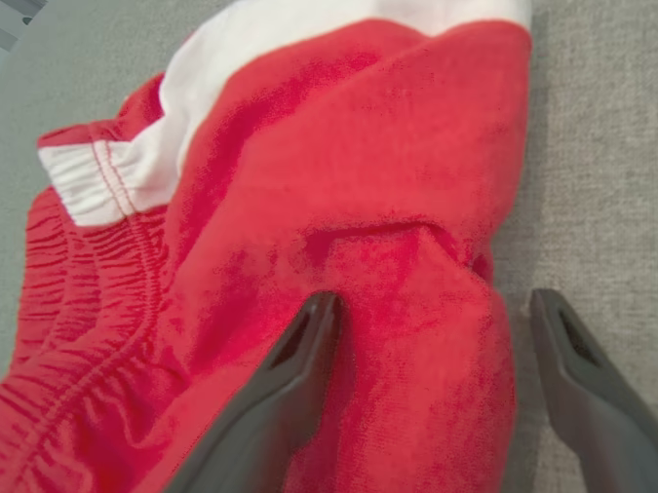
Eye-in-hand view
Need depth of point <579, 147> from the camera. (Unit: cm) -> 10.7 centimeters
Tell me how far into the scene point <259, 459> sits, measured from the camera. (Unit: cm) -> 7.2 centimeters
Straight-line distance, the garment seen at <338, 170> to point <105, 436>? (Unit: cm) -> 9.3 centimeters
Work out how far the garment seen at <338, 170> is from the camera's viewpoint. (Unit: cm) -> 10.7 centimeters
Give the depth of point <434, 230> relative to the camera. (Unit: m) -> 0.102 meters
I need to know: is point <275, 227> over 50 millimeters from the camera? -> yes
